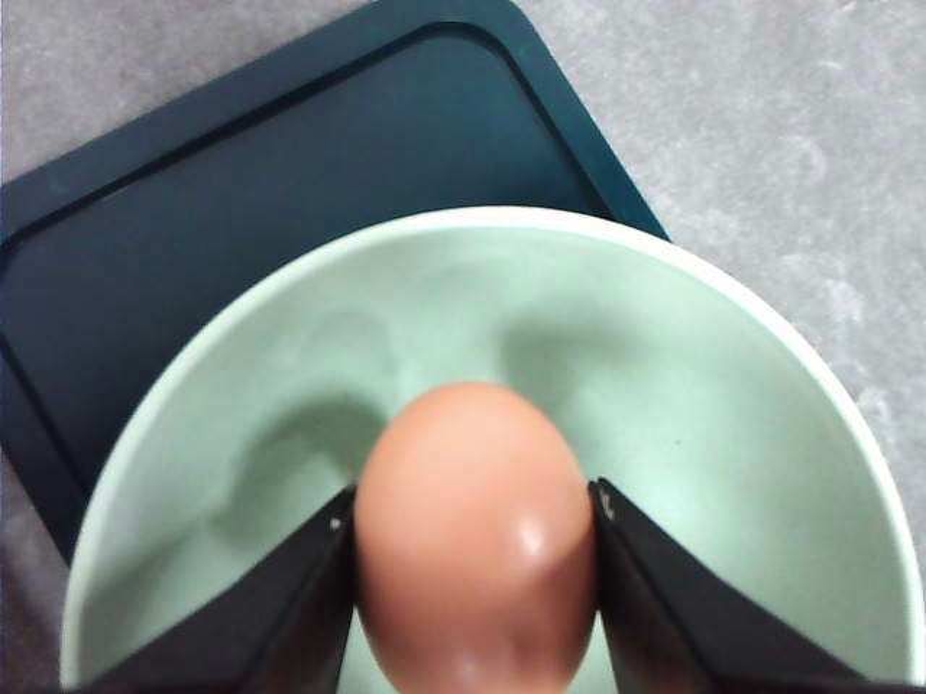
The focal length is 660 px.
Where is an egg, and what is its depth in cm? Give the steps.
Pixel: (473, 527)
Opposite edges: (356, 538), (592, 538)
Span in the image = 592 - 356 = 236 px
True span: about 3.7 cm
Depth = focal length * true span / span in the image = 660 * 3.7 / 236 = 10.3 cm
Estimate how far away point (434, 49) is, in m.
0.177
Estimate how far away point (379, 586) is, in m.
0.098
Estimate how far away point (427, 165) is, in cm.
17.3
